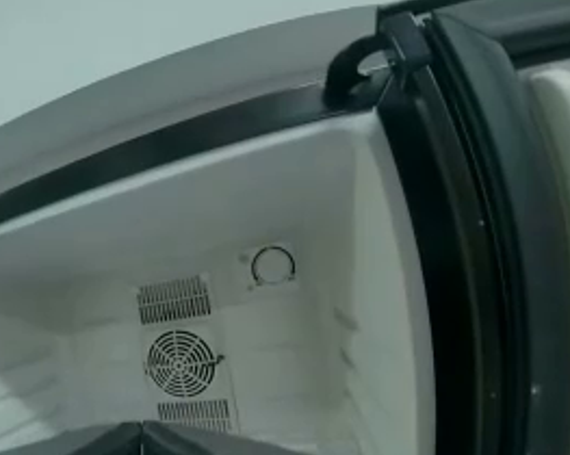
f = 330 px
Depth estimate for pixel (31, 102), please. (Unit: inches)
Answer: 15.2 in
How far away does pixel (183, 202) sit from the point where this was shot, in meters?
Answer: 0.193 m
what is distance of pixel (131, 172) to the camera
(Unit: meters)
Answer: 0.160 m
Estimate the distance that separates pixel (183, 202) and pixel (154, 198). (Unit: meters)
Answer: 0.020 m
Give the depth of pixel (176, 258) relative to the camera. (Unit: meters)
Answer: 0.358 m
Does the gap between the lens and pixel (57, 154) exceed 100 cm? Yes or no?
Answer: no
